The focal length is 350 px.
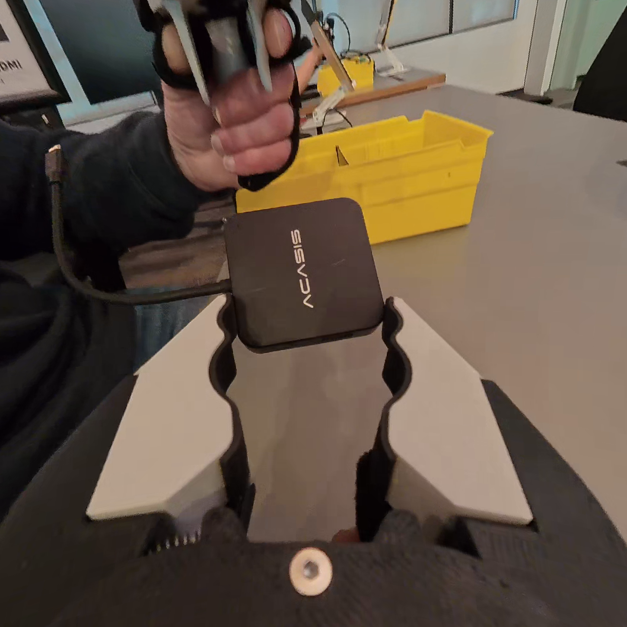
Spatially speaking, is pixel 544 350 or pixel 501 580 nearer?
pixel 501 580

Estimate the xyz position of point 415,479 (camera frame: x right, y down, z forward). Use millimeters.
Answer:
(19, 32, 65)

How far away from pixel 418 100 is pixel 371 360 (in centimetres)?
144.3

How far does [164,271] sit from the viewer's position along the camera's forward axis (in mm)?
2287

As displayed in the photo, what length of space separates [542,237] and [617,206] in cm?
11.3

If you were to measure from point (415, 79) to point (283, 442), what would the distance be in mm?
1909

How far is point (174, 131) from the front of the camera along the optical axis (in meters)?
0.28

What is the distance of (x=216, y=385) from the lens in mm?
88

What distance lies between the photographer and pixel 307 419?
24.7cm

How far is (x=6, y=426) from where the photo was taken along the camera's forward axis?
241 millimetres

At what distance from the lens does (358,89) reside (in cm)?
181.8

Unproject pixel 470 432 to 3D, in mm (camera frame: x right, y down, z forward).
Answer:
(34, 26, 75)

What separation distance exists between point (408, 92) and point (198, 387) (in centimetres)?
194.0

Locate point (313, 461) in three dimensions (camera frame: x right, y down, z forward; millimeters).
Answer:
(0, 96, 218)

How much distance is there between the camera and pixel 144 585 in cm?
4.5

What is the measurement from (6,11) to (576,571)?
2.979 feet

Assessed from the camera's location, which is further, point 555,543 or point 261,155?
point 261,155

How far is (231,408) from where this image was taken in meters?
0.08

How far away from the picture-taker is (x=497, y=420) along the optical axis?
0.257 feet

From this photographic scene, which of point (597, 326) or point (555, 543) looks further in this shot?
point (597, 326)

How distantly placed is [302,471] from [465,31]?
218.64 inches
